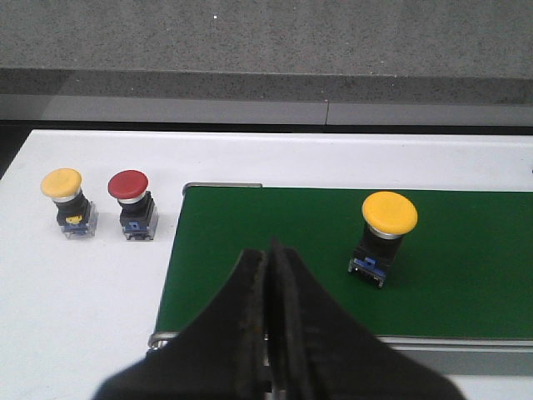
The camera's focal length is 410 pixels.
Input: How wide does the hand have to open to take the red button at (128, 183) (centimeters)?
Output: about 3.7 centimeters
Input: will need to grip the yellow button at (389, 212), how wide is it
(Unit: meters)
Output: about 0.037 meters
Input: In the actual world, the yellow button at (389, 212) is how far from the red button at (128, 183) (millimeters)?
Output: about 251 millimeters
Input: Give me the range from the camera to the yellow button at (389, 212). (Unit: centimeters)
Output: about 29.1 centimeters
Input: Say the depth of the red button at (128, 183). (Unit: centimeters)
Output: about 40.3 centimeters
